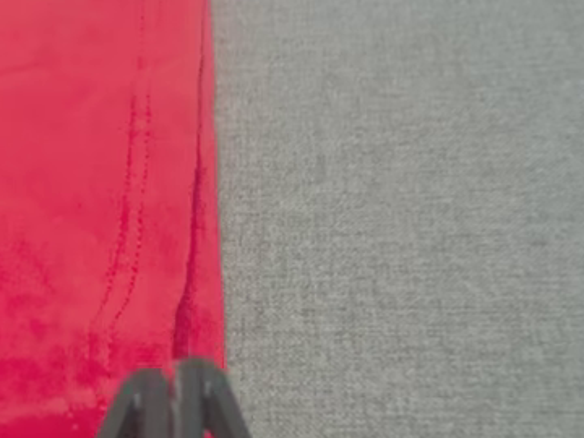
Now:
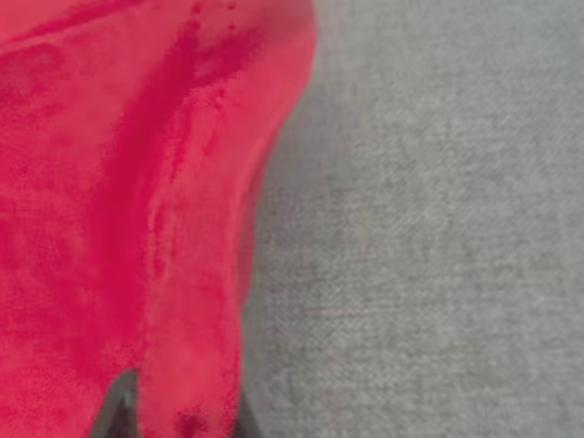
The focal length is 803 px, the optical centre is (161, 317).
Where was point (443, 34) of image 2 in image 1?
[407, 296]
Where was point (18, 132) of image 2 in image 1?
[35, 371]
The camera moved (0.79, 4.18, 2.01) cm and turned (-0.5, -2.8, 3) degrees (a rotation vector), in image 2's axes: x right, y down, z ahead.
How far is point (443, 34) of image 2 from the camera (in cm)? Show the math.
Match in image 1: (407, 296)
Lens distortion: small
With the camera's turn undone = (407, 296) rotated by (0.5, 2.8, -3) degrees = (449, 274)
Shift in y = 274 - 34 = 240 px
Pixels from centre = 274 - 317 = -43 px
Depth = (focal length * move down - pixels from centre * move ahead) / shift = (803 * 4.18 - (-43) * 2.01) / 240 = (3356.54 - (-86.43)) / 240 = 3442.97 / 240 = 14.3 cm
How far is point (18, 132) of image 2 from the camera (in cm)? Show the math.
Match in image 1: (35, 371)
Lens distortion: small
With the camera's turn undone = (35, 371) rotated by (0.5, 2.8, -3) degrees = (78, 369)
Shift in y = 369 - 132 = 237 px
Pixels from centre = 369 - 317 = 52 px
Depth = (focal length * move down - pixels from centre * move ahead) / shift = (803 * 4.18 - 52 * 2.01) / 237 = (3356.54 - 104.52) / 237 = 3252.02 / 237 = 13.7 cm
